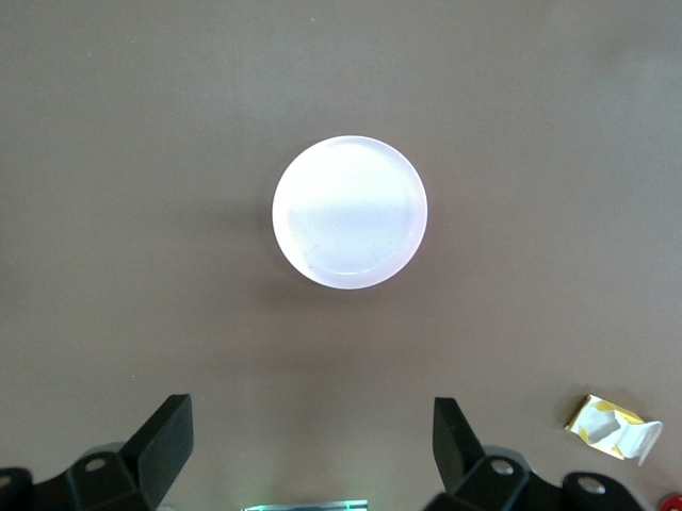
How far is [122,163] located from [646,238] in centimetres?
67.8

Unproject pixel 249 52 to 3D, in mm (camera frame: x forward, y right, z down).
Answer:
(450, -103, -225)

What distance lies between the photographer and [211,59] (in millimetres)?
448

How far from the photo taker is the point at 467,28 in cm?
46.3

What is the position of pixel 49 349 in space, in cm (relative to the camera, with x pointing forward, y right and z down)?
(52.3, -37.7, 11.8)

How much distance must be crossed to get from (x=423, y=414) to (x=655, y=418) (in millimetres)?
380

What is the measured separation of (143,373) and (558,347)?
22.83 inches

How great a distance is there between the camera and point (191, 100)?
45.8 cm

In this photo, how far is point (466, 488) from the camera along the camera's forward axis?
0.319 ft

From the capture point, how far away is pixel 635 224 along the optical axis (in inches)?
21.64

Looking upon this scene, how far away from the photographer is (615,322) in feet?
1.934

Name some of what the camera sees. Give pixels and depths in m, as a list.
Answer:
- small yellow-white scrap (614,426): 0.617 m
- table (315,437): 0.596 m

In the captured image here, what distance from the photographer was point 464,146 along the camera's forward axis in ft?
1.640

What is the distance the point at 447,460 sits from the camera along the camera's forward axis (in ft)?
0.421

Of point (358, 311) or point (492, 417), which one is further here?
point (492, 417)

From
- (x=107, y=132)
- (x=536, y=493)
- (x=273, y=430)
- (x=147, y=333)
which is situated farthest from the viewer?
(x=273, y=430)

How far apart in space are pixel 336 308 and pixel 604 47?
452mm

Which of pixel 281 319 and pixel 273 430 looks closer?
pixel 281 319
